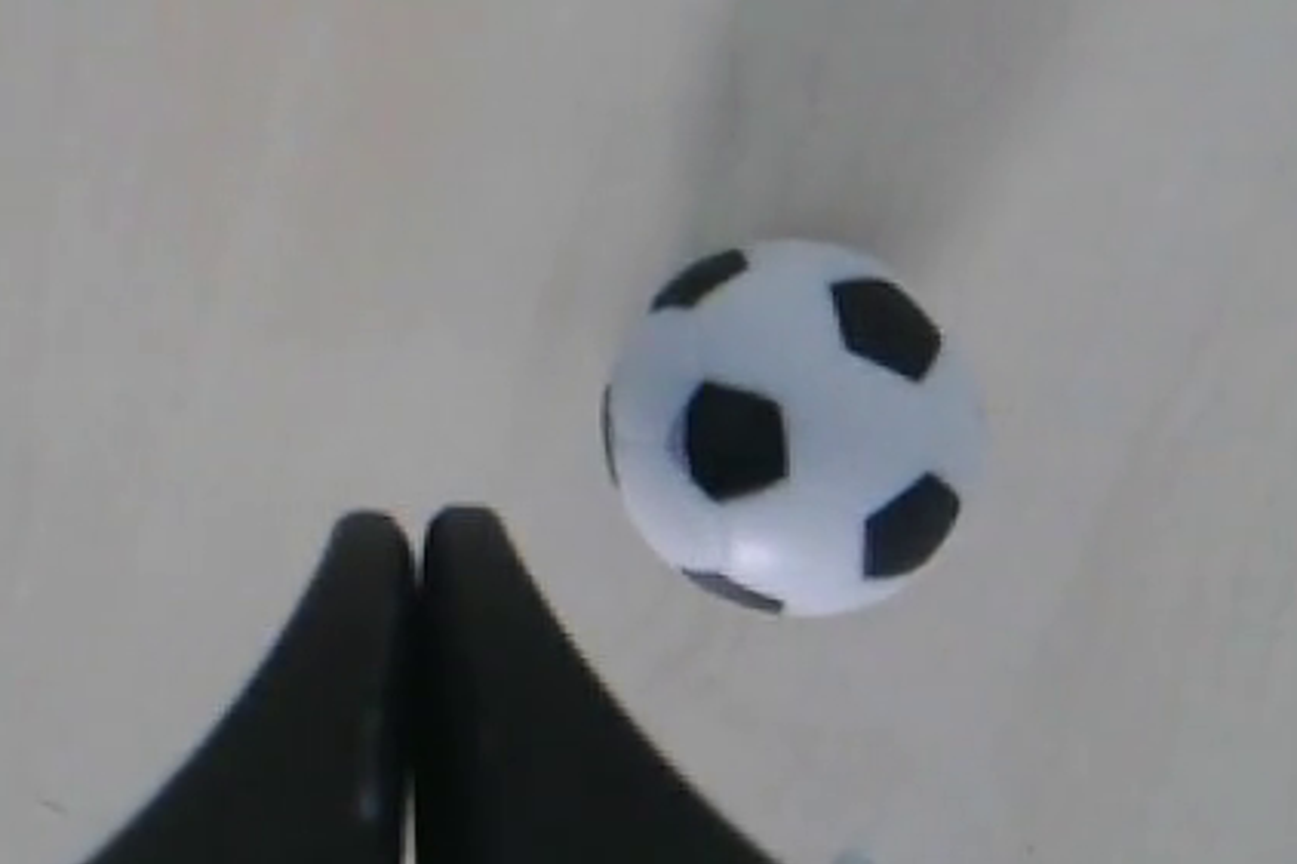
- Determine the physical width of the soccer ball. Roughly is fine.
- I'd estimate 32 mm.
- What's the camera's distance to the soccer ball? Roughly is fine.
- Close to 127 mm.
